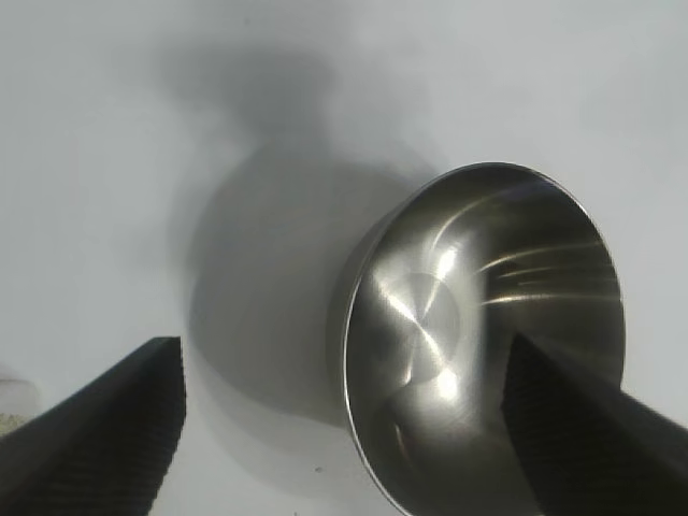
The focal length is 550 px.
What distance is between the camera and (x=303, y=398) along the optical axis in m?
0.37

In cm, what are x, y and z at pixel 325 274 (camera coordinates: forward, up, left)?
(37.9, -2.1, 1.8)

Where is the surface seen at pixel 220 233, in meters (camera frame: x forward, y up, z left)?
(0.357, 0.006, 0.084)

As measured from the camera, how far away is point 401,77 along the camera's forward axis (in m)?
0.41

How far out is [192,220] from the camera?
350 millimetres

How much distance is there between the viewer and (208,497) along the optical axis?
349 mm

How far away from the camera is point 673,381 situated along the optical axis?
0.50m

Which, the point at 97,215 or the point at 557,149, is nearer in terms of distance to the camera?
the point at 97,215

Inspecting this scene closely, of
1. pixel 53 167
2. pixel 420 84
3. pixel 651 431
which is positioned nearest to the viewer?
pixel 651 431

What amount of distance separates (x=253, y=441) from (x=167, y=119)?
0.21 m

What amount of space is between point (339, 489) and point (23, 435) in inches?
13.41

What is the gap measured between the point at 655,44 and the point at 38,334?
53.3 centimetres

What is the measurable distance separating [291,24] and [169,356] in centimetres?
31.4

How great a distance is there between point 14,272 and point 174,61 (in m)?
0.15

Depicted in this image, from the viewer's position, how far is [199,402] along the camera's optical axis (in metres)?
0.34

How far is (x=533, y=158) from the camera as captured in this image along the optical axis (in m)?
0.45

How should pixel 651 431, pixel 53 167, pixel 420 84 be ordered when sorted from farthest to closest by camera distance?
pixel 420 84, pixel 53 167, pixel 651 431

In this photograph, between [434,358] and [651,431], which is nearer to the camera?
[651,431]

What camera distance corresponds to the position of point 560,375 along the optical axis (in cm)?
9.9

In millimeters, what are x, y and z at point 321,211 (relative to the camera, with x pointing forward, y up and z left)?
(385, 22, 20)

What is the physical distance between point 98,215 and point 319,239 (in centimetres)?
13.8

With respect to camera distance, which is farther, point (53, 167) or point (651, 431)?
point (53, 167)

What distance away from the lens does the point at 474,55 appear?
0.42 metres
